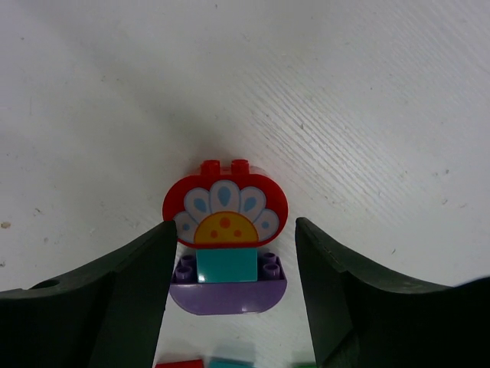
the teal brick at [218, 264] actual length ... 0.031m
the purple lego at [223, 298] distance from viewpoint ... 0.162m
the teal brick at [218, 264] physical width ... 0.018m
